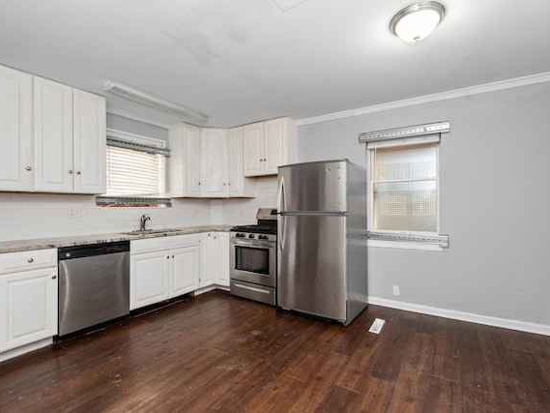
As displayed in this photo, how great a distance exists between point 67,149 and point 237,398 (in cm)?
277

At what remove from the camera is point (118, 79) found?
108 inches

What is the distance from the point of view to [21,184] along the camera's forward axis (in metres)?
2.57

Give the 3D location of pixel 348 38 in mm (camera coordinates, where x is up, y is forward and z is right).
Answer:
(1231, 2026, 540)

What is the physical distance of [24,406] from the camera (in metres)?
1.77

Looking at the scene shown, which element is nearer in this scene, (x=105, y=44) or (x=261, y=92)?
(x=105, y=44)

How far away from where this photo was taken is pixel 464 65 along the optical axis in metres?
2.38

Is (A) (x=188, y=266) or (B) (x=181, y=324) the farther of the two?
(A) (x=188, y=266)

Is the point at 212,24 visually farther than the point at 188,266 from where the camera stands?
No

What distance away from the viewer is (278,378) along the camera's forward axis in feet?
6.58

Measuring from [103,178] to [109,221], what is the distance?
64 cm

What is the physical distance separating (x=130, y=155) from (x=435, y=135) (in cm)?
377

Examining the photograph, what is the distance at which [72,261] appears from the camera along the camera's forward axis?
2.60m

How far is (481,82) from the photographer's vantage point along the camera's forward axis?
2710mm

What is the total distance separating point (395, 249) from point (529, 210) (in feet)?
4.27

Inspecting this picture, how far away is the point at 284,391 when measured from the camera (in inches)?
73.5

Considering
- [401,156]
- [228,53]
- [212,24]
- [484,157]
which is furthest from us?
[401,156]

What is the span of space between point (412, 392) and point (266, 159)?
9.92ft

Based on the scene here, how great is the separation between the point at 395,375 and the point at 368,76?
8.34 ft

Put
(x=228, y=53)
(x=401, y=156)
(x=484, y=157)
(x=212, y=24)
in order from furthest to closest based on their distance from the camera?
(x=401, y=156), (x=484, y=157), (x=228, y=53), (x=212, y=24)

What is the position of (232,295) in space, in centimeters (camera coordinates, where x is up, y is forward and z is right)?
(-122, 384, -58)

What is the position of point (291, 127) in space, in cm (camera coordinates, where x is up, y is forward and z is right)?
(110, 386, 23)

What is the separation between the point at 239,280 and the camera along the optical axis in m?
3.76
